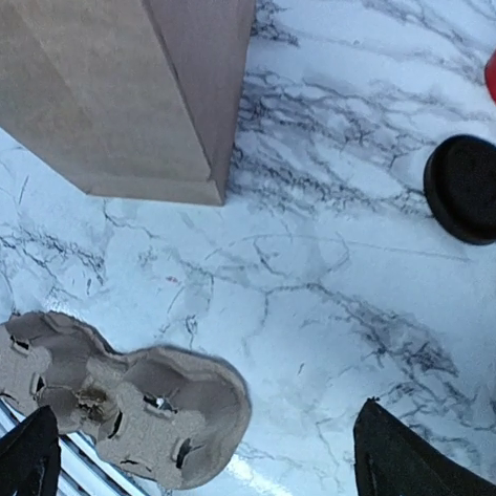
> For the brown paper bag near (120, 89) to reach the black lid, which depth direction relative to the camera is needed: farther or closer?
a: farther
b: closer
a
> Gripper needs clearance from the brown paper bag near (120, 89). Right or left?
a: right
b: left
a
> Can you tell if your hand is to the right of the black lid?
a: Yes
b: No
b
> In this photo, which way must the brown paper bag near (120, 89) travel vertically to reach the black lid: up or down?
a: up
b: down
b
